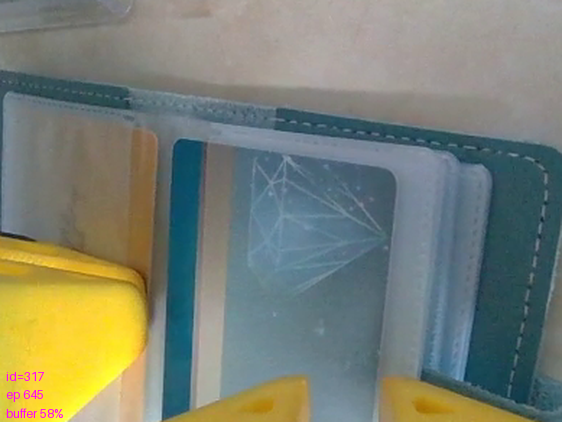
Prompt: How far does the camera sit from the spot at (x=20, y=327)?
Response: 10.4 centimetres

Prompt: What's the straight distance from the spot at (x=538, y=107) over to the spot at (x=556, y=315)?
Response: 3.7 centimetres

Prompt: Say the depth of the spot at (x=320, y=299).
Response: 11.0 centimetres

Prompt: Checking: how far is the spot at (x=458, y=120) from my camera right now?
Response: 10.2 centimetres

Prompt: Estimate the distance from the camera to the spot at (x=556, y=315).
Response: 9.6 centimetres

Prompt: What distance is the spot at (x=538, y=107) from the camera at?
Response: 9.4 centimetres

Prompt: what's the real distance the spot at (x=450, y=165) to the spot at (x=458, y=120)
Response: 1.3 centimetres

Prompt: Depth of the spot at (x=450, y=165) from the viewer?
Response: 9.4 centimetres

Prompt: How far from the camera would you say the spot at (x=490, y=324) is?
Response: 9.6 centimetres

